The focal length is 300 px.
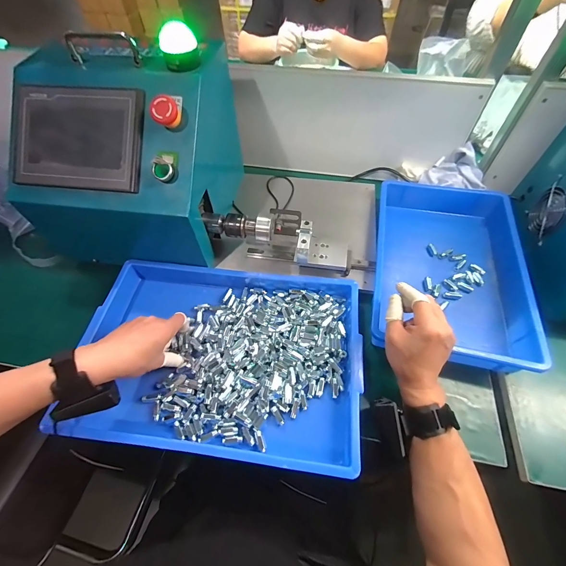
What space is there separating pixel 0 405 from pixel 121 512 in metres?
0.872

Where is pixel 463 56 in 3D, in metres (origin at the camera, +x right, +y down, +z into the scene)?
(0.507, -0.635, 0.830)

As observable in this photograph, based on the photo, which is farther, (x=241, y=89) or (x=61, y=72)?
(x=241, y=89)

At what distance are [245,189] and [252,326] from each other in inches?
13.69

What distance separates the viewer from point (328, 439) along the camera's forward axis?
1.372 ft

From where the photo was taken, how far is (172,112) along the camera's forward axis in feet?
1.331

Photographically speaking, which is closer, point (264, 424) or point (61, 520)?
point (264, 424)

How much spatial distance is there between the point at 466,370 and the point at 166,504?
55.1cm

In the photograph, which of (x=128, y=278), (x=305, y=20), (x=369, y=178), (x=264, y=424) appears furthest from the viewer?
(x=305, y=20)

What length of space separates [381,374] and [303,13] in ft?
4.064

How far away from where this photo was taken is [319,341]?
47.9cm

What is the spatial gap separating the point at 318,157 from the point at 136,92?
0.426 metres

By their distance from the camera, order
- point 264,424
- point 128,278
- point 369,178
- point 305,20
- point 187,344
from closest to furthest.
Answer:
1. point 264,424
2. point 187,344
3. point 128,278
4. point 369,178
5. point 305,20

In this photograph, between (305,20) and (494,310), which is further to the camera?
(305,20)

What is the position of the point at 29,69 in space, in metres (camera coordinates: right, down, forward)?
(-0.386, -0.325, 0.450)

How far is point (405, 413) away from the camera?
395mm

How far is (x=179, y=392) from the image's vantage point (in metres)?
0.448

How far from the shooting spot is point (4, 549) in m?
0.505

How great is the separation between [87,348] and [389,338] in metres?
0.393

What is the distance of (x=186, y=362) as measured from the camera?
0.471 m

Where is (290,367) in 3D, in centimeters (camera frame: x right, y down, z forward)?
(1.2, 13.2, 45.8)

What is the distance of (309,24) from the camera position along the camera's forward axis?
104.6cm

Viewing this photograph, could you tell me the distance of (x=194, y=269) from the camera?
0.535m
